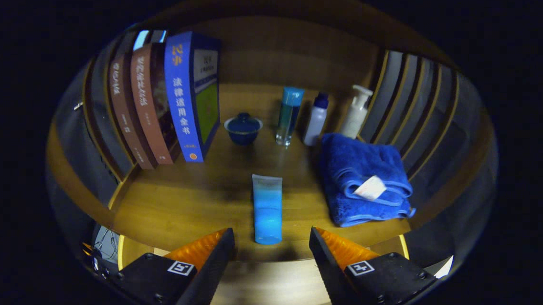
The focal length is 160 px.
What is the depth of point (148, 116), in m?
0.17
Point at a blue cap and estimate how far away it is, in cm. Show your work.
Position in the image: (267, 223)
Edge pixels: (254, 226), (281, 226)
Apparent size = 281 - 254 = 27 px
True size ≈ 3.1 cm
Depth = focal length * true size / apparent size = 160 * 3.1 / 27 = 18.4 cm
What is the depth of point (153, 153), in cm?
22.6
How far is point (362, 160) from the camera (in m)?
0.21
